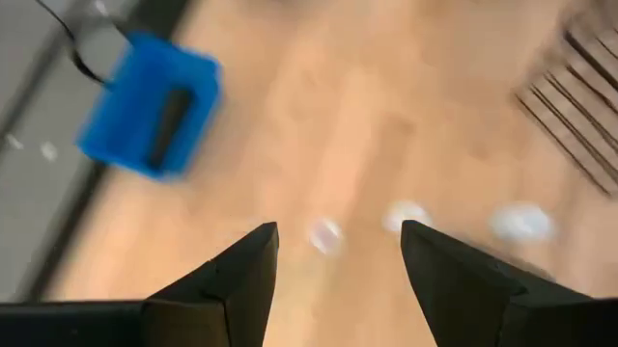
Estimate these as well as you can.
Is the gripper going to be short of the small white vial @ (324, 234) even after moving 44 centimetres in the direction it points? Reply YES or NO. NO
